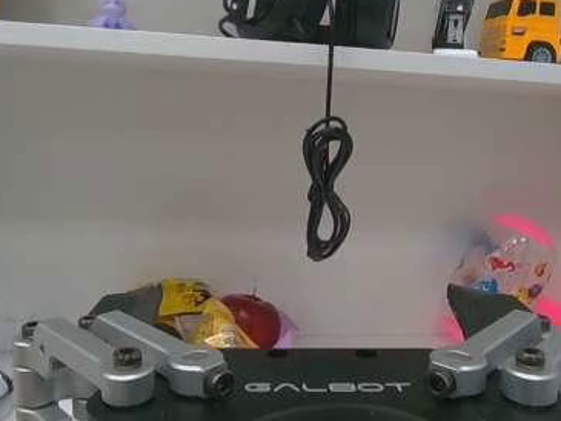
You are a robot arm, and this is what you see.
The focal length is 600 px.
### Looking at this photo, what's the depth of point (403, 304)?
A. 0.502 m B. 0.811 m
B.

### Along the viewing direction, how far away is point (544, 83)?
A. 0.556 m B. 1.086 m C. 2.119 m
A.

### Point (323, 114) is how far from the camera?
A. 0.747 m B. 0.387 m
A.

### I want to know how far point (403, 304) is from point (149, 243).
A. 0.340 m B. 0.097 m C. 0.181 m
A.

### Find the distance between point (323, 114) and point (185, 277).
A. 0.401 m B. 0.266 m
B.

### What's the straight distance from point (526, 237) over to point (529, 288)?
A. 0.487 m B. 0.061 m C. 0.244 m D. 0.122 m
B.

